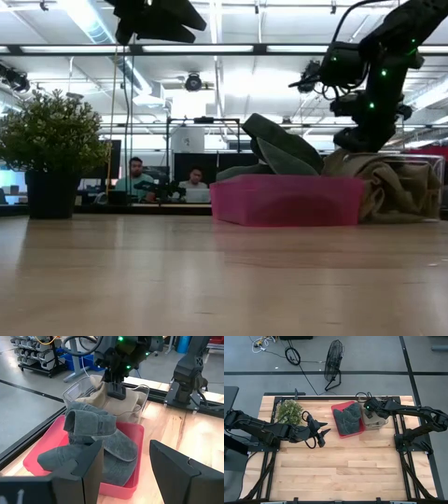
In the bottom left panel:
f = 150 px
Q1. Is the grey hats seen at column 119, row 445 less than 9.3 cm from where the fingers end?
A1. no

